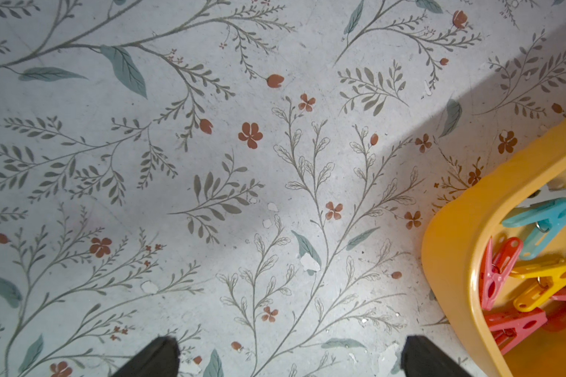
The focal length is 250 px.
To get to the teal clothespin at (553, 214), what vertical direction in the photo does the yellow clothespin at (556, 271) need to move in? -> up
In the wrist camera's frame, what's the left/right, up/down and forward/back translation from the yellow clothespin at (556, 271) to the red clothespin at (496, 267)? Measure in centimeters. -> left 4.0, up 0.2, forward 0.5
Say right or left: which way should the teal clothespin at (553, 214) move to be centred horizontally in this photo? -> left
